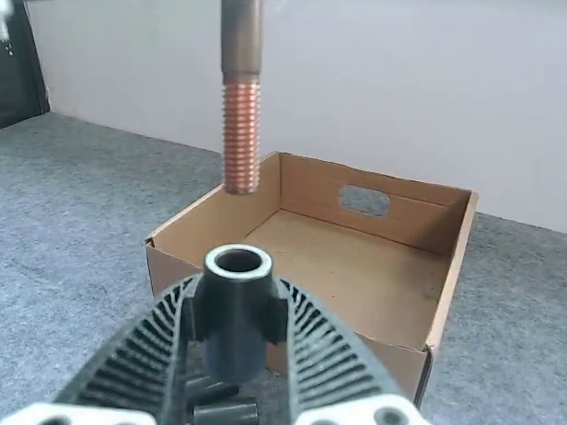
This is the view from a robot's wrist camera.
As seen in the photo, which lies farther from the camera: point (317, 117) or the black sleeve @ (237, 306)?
point (317, 117)
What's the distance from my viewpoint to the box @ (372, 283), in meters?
0.341 meters
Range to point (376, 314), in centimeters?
31.1 centimeters
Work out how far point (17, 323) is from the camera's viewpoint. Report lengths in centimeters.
30.8 centimeters
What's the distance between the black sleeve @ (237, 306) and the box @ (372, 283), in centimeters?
24.7 centimeters
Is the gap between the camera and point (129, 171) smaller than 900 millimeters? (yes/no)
yes
